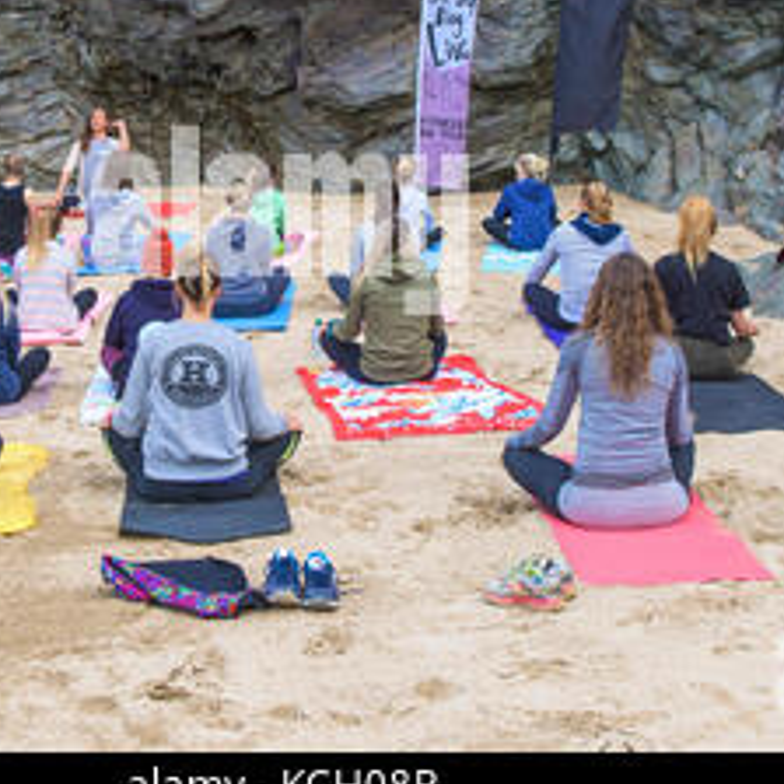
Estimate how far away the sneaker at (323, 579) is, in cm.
463.5
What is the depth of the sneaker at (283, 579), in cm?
461.3
